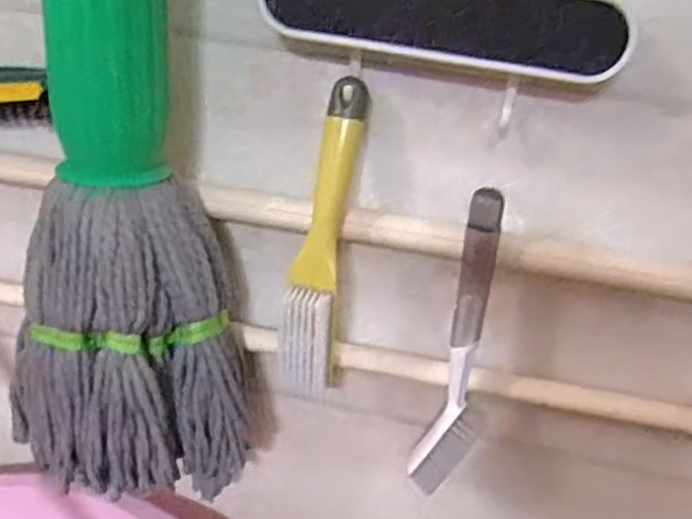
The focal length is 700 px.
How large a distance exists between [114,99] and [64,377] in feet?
0.67

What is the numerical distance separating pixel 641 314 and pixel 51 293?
1.390 feet

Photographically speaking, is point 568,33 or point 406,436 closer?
point 568,33

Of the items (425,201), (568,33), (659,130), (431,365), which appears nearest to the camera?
(568,33)

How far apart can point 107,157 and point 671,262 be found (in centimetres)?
37.6

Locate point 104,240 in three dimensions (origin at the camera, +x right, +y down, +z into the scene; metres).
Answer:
(-0.154, -0.012, 0.444)

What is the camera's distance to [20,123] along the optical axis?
0.58 m

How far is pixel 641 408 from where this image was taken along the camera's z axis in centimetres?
53.9

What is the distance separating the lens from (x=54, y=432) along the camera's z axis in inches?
20.60

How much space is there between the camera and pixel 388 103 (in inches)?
19.40

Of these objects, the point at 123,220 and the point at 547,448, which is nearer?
the point at 123,220

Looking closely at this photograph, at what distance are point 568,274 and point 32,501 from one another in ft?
1.71

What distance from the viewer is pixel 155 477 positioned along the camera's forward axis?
0.52 m

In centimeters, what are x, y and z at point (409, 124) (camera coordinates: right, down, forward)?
(4.5, -9.6, 49.5)

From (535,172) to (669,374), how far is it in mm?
195

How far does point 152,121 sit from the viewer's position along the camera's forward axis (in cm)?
44.1

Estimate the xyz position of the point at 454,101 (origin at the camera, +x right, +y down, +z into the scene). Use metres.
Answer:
(0.075, -0.110, 0.485)

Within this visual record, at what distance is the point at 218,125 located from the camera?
51.4 centimetres

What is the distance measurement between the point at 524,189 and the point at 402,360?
0.575ft

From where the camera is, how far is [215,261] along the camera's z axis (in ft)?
1.68

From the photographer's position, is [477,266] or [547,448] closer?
[477,266]

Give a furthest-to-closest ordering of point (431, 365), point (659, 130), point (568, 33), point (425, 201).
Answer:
point (431, 365)
point (425, 201)
point (659, 130)
point (568, 33)

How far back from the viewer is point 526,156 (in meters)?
0.49
